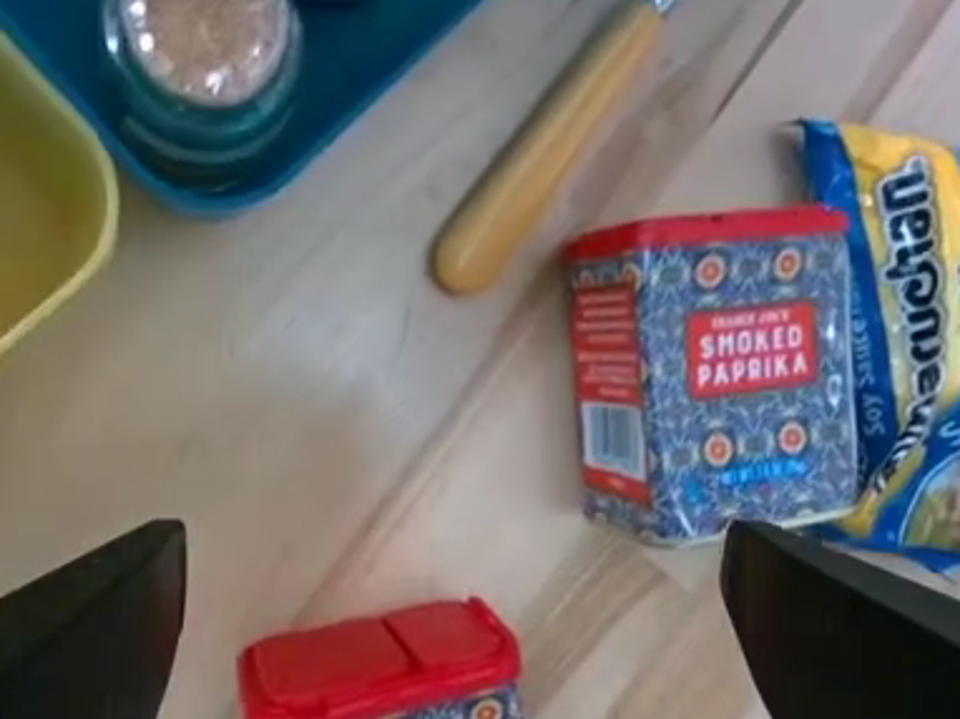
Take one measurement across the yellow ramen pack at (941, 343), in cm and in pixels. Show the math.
Physical size ≈ 12.7 cm
Opposite edges: (925, 563), (956, 149)
Size in the image = √((956 - 925)² + (563 - 149)²) = 415 px
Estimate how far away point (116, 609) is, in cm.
8.4
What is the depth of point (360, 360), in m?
0.222
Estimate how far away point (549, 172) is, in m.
0.227
